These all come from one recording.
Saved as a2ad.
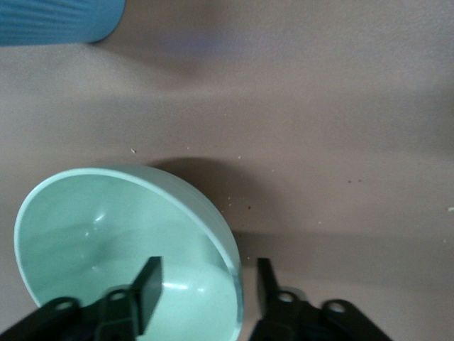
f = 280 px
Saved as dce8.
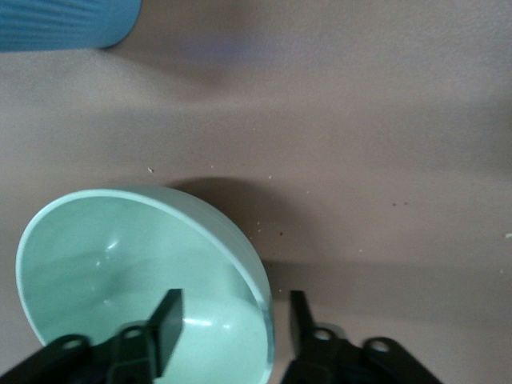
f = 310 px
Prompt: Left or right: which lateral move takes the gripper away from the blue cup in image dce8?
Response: Right.

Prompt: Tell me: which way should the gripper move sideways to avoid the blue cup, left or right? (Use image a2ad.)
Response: Right.

